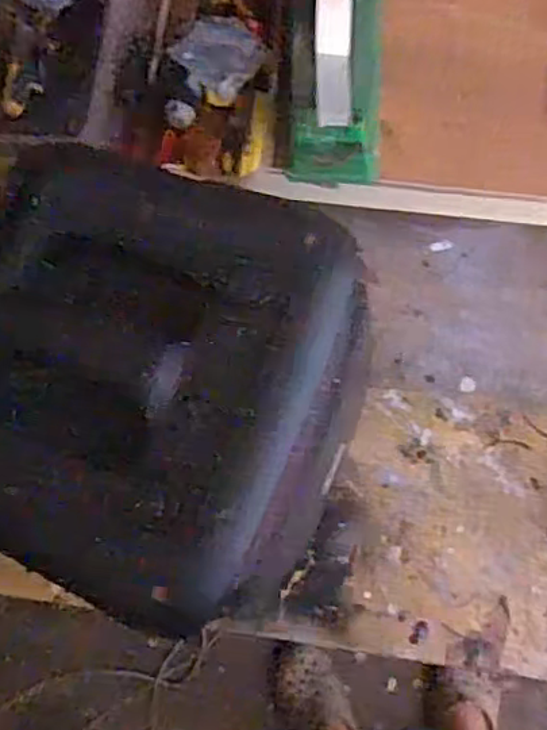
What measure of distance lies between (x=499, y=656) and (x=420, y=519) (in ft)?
0.447

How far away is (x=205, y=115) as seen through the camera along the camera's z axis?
66.2 cm

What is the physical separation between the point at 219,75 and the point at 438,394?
358 millimetres

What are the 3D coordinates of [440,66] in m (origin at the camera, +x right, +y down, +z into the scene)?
(0.149, -0.262, 0.677)

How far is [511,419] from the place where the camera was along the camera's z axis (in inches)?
29.40

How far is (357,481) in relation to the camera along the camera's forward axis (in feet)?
2.449

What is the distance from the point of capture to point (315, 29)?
1.945ft

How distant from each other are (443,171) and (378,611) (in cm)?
41.0

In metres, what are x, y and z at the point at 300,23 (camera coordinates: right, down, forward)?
(0.023, -0.270, 0.611)

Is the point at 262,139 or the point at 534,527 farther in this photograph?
the point at 534,527

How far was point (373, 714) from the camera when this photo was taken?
1.323m

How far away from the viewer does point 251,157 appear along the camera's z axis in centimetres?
65.4

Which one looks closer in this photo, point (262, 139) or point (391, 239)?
point (262, 139)

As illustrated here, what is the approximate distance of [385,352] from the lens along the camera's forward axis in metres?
0.766

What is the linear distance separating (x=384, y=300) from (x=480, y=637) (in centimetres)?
32.7

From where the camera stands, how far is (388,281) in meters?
0.772

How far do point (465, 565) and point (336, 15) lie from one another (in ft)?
1.602

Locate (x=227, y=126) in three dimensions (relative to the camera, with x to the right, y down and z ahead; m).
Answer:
(-0.038, -0.206, 0.670)

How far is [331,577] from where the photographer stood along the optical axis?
0.725 m

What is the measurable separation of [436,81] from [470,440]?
0.333m

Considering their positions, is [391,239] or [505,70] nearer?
[505,70]
